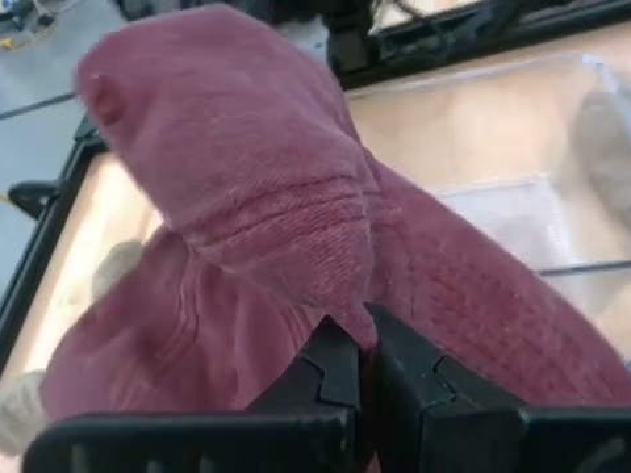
How much further from the camera does the surface at column 67, row 176 appear to be than the surface at column 451, row 151? Measure in millimetres. A rough figure will do.
Answer: About 140 millimetres.
Which is farther out, the surface at column 513, row 421 or the surface at column 205, row 306?
Answer: The surface at column 205, row 306.
Less than 600 millimetres between the lens and the surface at column 585, row 49? Return a boolean.
Answer: True
